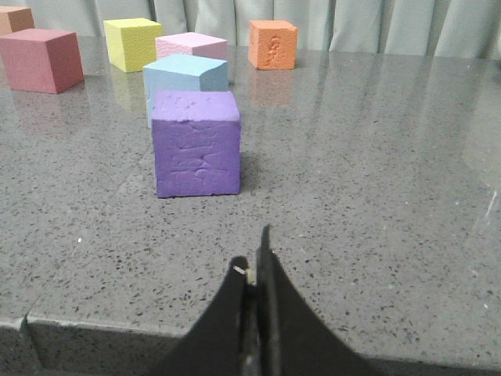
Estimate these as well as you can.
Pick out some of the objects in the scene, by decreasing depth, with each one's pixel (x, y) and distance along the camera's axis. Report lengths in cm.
1. orange cube: [272, 44]; 56.7 cm
2. yellow cube: [131, 46]; 52.8 cm
3. pink cube: [189, 43]; 44.4 cm
4. pink cube: [48, 61]; 43.5 cm
5. light blue cube: [184, 72]; 33.7 cm
6. purple cube: [196, 135]; 25.3 cm

